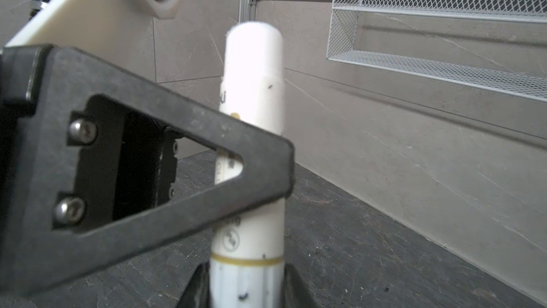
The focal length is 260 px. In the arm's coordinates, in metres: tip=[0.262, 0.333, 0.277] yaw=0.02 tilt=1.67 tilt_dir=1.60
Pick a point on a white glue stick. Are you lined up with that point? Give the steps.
White glue stick: pixel (246, 262)
Spot straight below the gripper: (244, 275)
Gap right in the image ≈ 0.000 m
Gap up in the image ≈ -0.010 m (measured parallel to the ground, though from here the point appears above the landing spot)
Image right, in the arm's axes = (cos(yaw), sin(yaw)) = (cos(0.02), sin(0.02)) = (1.000, 0.020)
Image up, in the arm's axes = (-sin(yaw), cos(yaw)) = (-0.020, 1.000)
Move = gap right × image right + gap up × image up = 0.000 × (1.000, 0.020) + (-0.010) × (-0.020, 1.000) = (0.000, -0.010) m
Target = tip + move = (0.262, 0.333) + (0.000, -0.010) = (0.262, 0.323) m
Distance to move = √(0.000² + (-0.010)²) = 0.010 m
Lined up (within 0.02 m)? 0.010 < 0.02, so yes
